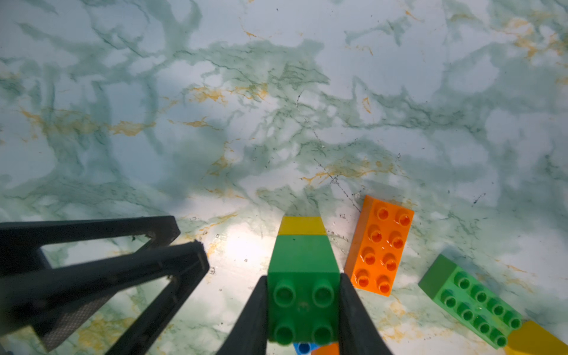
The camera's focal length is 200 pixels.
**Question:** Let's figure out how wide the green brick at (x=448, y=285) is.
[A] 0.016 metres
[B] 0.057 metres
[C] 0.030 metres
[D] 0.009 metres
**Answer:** C

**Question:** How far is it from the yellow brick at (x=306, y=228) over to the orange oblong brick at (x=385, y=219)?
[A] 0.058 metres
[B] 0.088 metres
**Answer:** A

